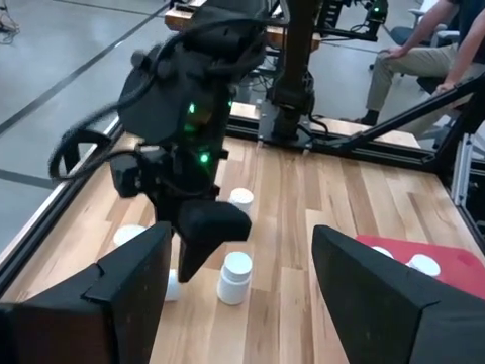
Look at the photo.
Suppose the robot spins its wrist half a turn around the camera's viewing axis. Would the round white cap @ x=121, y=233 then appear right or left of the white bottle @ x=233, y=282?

right

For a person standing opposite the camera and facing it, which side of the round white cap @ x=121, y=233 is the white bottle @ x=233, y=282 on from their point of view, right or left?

left

